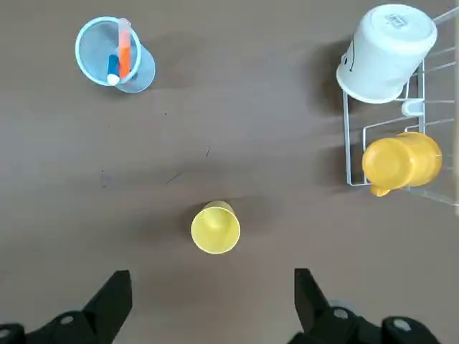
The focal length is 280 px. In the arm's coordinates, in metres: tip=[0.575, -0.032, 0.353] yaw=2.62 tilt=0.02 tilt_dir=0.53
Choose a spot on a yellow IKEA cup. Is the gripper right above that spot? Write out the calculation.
Yellow IKEA cup: pixel (214, 228)
Spot straight below the gripper: (228, 178)
Error right in the image ≈ -0.024 m
Error up in the image ≈ -0.083 m
Image right, in the arm's axes = (cos(yaw), sin(yaw)) = (cos(2.62), sin(2.62)) = (-0.867, 0.498)
Image up, in the arm's axes = (-sin(yaw), cos(yaw)) = (-0.498, -0.867)
Move = error right · image right + error up · image up = -0.024 · (-0.867, 0.498) + (-0.083) · (-0.498, -0.867) = (0.062, 0.060) m
Goal = tip + move = (0.575, -0.032) + (0.062, 0.060) = (0.637, 0.028) m
Length of the move = √(0.062² + 0.060²) = 0.086 m
Lined up (within 0.02 m)? 0.086 ≥ 0.02, so no
